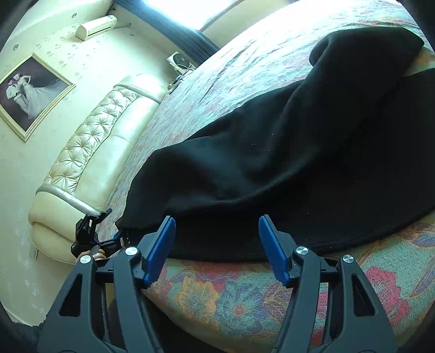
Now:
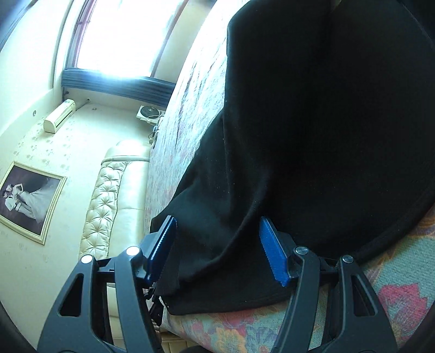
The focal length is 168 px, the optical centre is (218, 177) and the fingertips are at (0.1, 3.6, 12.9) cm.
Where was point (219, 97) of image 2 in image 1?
[274, 78]
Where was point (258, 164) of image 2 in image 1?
[311, 141]
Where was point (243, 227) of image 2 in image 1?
[273, 186]
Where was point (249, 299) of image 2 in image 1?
[245, 252]
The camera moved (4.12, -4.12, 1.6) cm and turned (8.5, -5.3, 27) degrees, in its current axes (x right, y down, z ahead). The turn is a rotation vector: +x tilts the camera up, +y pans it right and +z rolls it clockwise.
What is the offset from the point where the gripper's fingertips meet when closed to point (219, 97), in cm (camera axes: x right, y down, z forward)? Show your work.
Match in image 1: (274, 78)
Lens distortion: large, but it has little effect on this depth
With the camera's turn undone = (274, 78) rotated by (-8.5, 5.3, -27) degrees = (243, 90)
Shift in x = 243 - 219 = 24 px
Pixels from centre = 243 - 218 = 25 px
Depth = (focal length · move right - pixels from centre · move ahead) / shift = (168 · 4.12 - 25 · 1.6) / 24 = (692.16 - 40) / 24 = 652.16 / 24 = 27.2 cm
Right of the camera ≈ 0.2 cm
Down from the camera ≈ -14.1 cm
From the fingertips = (right, down, depth) - fingertips = (0.2, -14.1, 27.2) - (0.1, 3.6, 12.9) = (0.1, -17.7, 14.3) cm
Between the fingers? no
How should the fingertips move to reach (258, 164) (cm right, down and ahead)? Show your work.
Match in image 1: (311, 141)
Lens distortion: too large to triangulate
Depth by eye ≈ 12.6 cm
Right of the camera = (x - centre x) · depth / focal length = (258 - 218) · 12.6 / 168 = 3.0 cm
Down from the camera = (y - centre y) · depth / focal length = (164 - 177) · 12.6 / 168 = -1.0 cm
From the fingertips = (right, down, depth) - fingertips = (3.0, -1.0, 12.6) - (0.1, 3.6, 12.9) = (2.9, -4.6, -0.3) cm
Between the fingers? no
